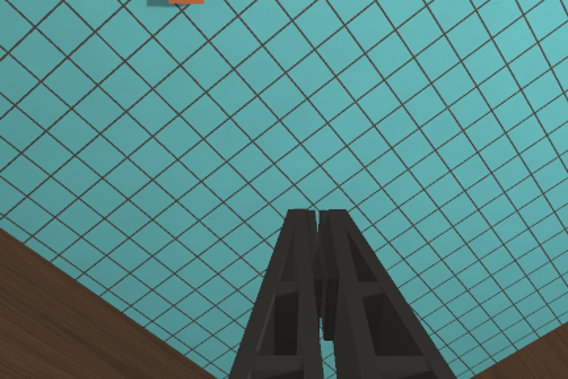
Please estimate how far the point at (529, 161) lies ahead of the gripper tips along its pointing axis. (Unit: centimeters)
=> About 31.9cm.
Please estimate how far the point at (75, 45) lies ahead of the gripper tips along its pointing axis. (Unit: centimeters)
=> About 27.2cm.
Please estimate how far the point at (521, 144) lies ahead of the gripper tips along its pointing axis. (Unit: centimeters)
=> About 31.7cm.
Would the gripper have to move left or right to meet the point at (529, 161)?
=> Right.
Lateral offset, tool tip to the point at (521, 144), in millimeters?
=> 208mm right.
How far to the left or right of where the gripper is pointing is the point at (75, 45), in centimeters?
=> 15.3cm left.
